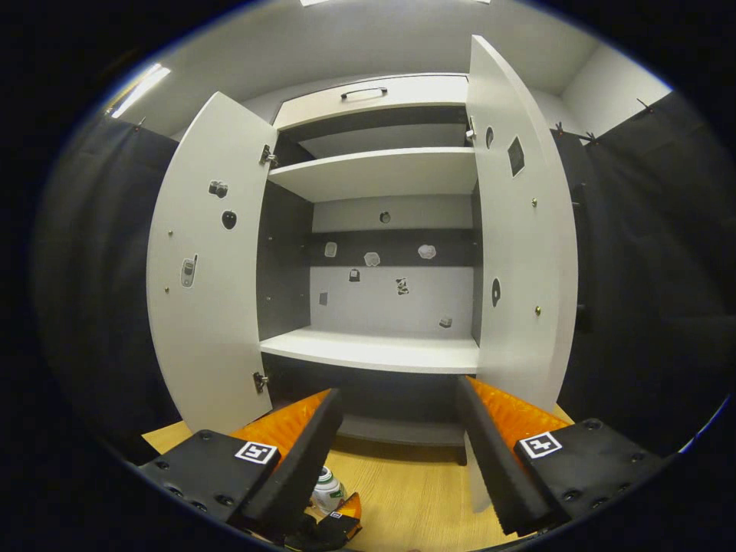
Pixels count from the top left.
The surface at <374, 392> lies at roughly 68 cm from the camera.
From the lens, the surface at <438, 153> is about 40 cm away.
The camera sees the surface at <238, 349> at a depth of 45 cm.
The surface at <428, 369> has a depth from the camera of 42 cm.
Relative to the camera, the surface at <474, 196> sits at a depth of 61 cm.
The distance between the camera and the surface at <388, 320> comes out to 78 cm.
The surface at <433, 261> has a depth from the camera of 74 cm.
